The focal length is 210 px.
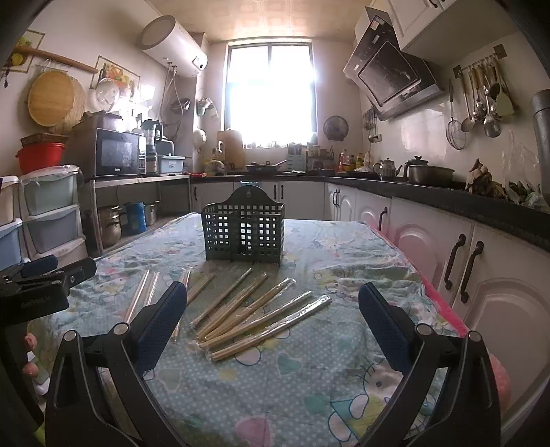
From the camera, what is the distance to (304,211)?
1.883 metres

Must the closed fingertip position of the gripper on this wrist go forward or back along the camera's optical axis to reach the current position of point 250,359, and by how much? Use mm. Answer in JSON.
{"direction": "forward", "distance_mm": 63}

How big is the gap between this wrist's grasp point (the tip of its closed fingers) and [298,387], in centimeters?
11.9

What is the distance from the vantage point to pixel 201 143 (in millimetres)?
2131

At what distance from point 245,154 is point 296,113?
799 mm

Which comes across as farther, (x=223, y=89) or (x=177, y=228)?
(x=223, y=89)

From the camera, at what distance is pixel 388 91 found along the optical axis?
1.171 metres

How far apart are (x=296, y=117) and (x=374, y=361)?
8.438 ft

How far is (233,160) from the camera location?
7.530 feet

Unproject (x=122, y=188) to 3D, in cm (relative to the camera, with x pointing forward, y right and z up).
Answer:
(135.9, -120.0, 30.5)

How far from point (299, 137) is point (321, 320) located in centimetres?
239.3

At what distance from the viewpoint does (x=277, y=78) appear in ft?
7.197

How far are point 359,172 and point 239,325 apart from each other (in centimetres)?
133.0

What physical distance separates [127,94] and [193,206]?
1.247m

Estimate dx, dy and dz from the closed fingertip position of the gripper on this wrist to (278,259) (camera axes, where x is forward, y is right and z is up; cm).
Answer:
(30.7, 1.0, -3.1)

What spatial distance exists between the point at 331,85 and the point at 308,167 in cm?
112.0

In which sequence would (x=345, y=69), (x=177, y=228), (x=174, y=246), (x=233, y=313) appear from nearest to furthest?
1. (x=233, y=313)
2. (x=174, y=246)
3. (x=177, y=228)
4. (x=345, y=69)

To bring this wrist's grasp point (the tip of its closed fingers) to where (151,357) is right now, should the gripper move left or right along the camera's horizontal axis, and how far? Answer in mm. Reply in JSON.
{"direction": "left", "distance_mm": 50}

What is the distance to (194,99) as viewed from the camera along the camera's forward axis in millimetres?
1911

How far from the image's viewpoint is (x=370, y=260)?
0.434 metres

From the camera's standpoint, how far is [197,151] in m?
2.173

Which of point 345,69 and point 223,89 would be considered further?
point 223,89

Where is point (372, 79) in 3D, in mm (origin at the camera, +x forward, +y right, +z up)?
(1226, 782, 1159)

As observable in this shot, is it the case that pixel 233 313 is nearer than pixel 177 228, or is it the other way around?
pixel 233 313

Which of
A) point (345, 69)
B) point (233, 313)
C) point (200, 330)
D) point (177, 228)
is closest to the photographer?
point (200, 330)

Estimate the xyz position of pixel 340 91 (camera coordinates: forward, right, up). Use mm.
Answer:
(2072, 817, 1617)

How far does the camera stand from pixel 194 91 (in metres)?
1.882
